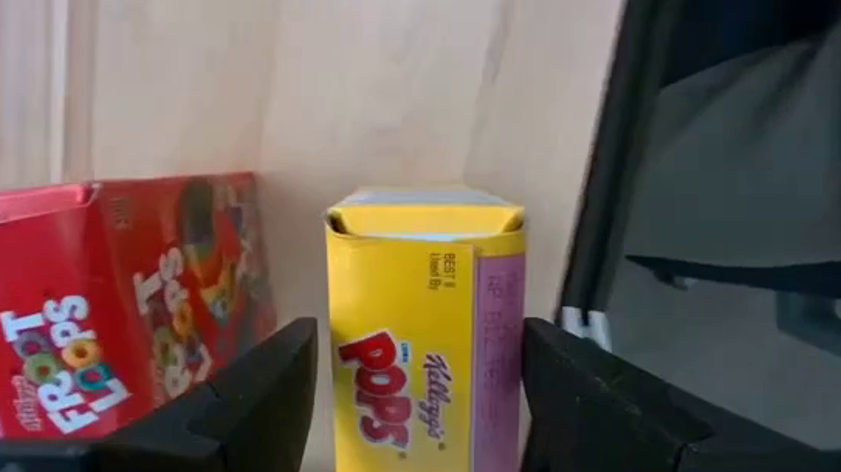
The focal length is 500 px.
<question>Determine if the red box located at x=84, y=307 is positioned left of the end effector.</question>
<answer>Yes</answer>
